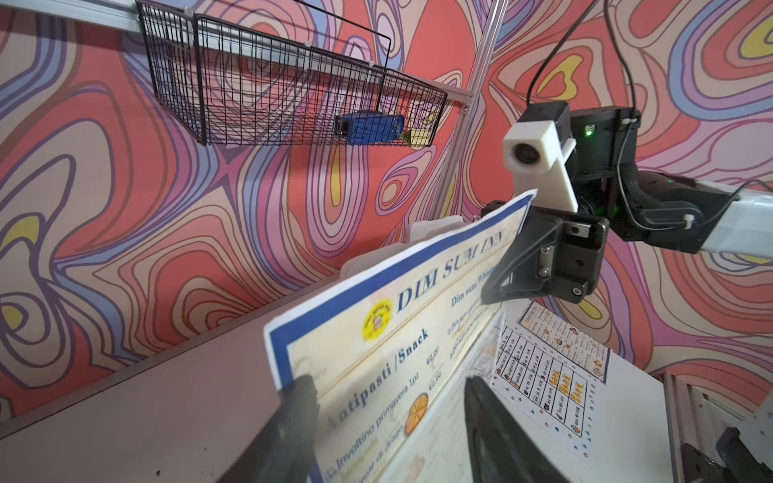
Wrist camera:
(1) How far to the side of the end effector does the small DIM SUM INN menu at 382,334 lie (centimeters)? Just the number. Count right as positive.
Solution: -0.2
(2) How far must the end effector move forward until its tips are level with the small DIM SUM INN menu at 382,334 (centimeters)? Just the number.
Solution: 1.8
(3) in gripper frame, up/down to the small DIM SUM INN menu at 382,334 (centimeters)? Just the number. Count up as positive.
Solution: 0.6
